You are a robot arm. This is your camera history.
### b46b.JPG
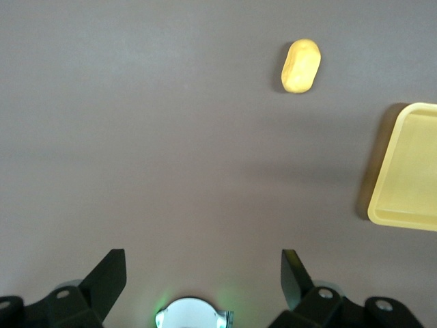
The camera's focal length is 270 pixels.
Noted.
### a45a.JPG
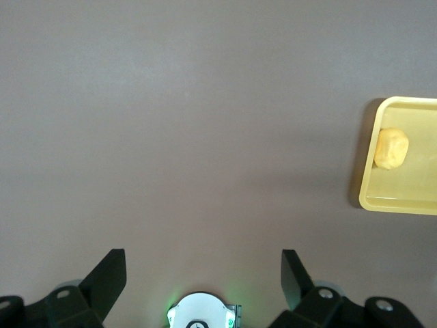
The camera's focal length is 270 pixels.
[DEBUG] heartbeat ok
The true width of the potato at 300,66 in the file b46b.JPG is 2.4 in.
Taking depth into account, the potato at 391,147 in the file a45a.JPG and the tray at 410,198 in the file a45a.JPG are 6.6 in apart.
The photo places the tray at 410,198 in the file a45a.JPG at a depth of 25.1 in.
